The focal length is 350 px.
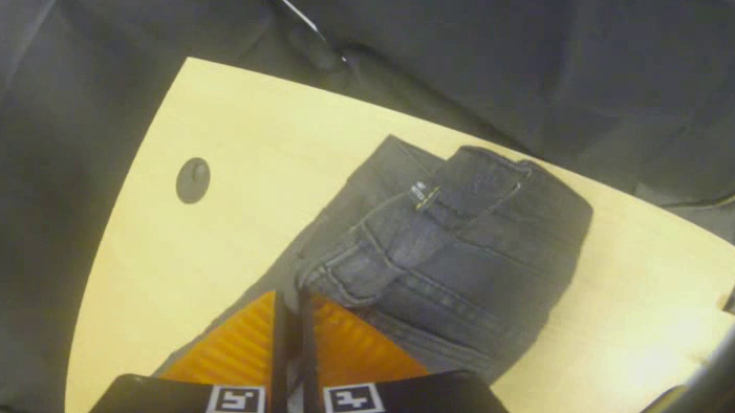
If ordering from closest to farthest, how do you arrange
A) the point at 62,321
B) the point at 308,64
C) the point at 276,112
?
the point at 276,112
the point at 62,321
the point at 308,64

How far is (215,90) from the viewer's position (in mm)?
339

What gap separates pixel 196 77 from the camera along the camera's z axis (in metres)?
0.36

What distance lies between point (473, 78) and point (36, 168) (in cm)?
74.7

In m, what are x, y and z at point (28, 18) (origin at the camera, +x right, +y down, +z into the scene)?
(-0.433, -0.267, 0.195)

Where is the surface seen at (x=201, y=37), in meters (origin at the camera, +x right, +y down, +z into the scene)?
(-0.284, -0.337, 0.469)

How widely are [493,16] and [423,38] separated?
0.14m

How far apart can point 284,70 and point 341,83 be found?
0.18 meters

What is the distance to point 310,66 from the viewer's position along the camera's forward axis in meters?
0.79

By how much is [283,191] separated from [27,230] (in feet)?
1.50

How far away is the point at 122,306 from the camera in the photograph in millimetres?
356

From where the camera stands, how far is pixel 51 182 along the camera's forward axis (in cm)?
34.6

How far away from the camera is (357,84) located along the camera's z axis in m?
0.83

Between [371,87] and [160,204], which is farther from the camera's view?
[371,87]

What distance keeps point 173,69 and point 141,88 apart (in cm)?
7.2

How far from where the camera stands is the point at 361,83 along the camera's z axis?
822 mm

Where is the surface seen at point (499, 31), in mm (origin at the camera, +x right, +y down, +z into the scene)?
(205, -266, 396)

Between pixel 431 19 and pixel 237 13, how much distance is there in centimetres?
36.4

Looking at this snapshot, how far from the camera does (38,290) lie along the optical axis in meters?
0.36

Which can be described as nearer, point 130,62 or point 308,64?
point 130,62

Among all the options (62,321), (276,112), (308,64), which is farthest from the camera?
(308,64)

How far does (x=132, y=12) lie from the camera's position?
0.33m
